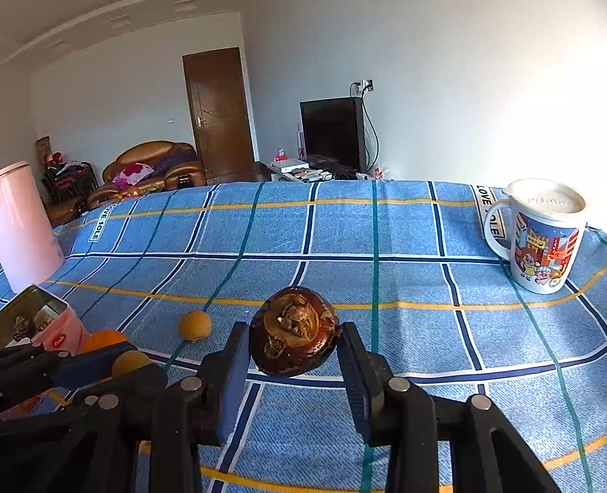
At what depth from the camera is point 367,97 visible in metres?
1.490

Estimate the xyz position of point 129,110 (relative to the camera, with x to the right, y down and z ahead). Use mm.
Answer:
(-2484, -1999, 3178)

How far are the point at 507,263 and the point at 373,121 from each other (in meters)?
1.470

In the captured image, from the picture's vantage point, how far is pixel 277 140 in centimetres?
325.7

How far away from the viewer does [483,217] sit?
0.978ft

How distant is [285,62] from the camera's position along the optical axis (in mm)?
2384

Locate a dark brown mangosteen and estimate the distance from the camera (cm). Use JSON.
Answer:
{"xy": [294, 338], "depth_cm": 10.5}

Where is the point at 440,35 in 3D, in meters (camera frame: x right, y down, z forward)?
(0.593, -0.902, 0.846)

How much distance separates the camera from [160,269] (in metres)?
0.325

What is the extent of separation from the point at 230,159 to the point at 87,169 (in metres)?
2.237

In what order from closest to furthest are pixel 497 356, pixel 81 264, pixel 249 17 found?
1. pixel 497 356
2. pixel 81 264
3. pixel 249 17

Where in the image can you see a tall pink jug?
(19, 225)

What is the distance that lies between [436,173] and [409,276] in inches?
44.81

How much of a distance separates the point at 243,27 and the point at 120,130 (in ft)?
7.832

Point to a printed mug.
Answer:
(538, 234)

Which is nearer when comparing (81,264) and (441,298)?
(441,298)

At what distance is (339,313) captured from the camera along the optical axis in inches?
9.09

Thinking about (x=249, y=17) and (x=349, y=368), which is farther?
(x=249, y=17)

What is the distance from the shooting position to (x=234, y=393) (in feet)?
0.262

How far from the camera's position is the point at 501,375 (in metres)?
0.148
